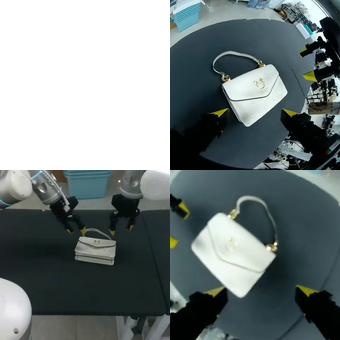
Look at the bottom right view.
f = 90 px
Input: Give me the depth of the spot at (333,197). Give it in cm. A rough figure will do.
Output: About 22 centimetres
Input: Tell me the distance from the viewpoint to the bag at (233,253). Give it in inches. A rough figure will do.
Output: About 8 inches
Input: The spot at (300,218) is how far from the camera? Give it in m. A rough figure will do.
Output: About 0.25 metres
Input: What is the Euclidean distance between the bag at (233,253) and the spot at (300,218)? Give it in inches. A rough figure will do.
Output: About 8 inches
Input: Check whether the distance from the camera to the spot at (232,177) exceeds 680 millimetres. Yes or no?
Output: No
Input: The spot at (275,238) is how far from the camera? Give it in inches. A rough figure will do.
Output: About 10 inches
